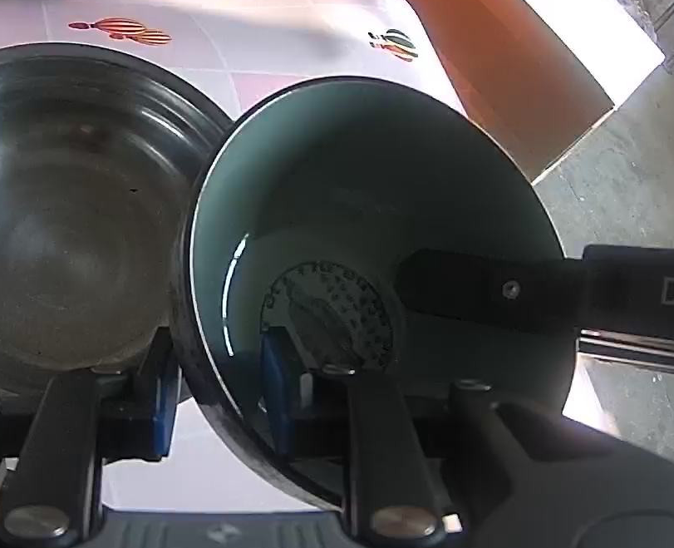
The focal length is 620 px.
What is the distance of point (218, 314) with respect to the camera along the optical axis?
0.540 ft

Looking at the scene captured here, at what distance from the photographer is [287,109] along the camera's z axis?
15.9 cm

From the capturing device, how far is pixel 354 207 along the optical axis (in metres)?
0.189

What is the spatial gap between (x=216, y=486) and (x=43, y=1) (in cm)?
32.0

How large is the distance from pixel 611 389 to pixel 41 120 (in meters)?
1.176

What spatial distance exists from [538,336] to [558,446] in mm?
87

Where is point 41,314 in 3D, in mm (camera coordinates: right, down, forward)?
(-120, 19, 234)

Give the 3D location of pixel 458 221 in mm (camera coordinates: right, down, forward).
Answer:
(38, -16, 190)

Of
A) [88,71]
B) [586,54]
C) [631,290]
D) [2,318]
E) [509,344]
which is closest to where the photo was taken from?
[631,290]

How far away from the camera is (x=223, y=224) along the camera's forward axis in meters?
0.166

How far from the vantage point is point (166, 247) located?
0.273 metres

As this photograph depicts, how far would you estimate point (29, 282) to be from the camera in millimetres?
237

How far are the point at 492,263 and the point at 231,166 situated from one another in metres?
0.076

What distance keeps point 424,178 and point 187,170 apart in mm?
136

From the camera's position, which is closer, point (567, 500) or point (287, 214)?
point (567, 500)

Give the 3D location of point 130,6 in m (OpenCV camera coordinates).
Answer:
(-0.135, -0.179, 0.371)

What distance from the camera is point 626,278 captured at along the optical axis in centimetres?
13.7

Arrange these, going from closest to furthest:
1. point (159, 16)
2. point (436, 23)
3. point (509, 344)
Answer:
point (509, 344)
point (159, 16)
point (436, 23)

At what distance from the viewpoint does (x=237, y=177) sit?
0.161 m

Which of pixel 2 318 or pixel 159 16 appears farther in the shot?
pixel 159 16

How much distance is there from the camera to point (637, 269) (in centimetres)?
13.5

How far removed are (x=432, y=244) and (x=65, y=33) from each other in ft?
0.844

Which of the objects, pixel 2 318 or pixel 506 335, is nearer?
pixel 506 335
